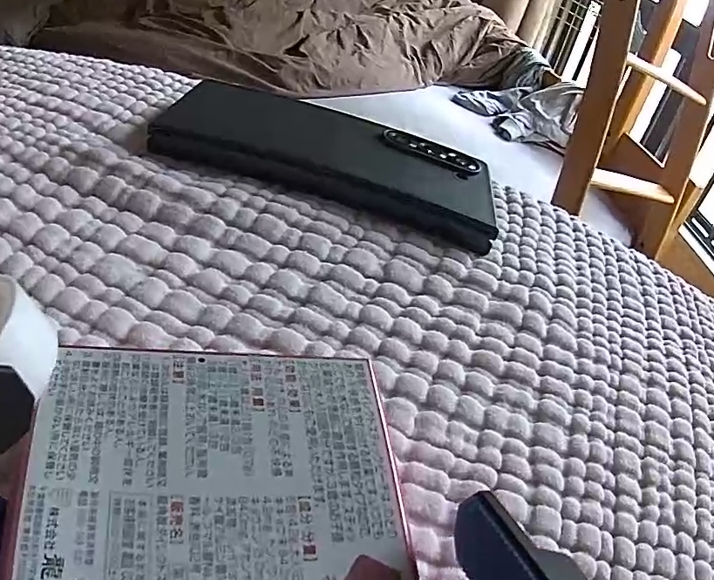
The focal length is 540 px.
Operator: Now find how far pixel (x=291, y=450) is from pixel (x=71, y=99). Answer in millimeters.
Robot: 199
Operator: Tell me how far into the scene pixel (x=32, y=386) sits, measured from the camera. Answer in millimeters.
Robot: 95
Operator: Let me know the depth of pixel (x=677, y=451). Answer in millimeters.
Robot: 160
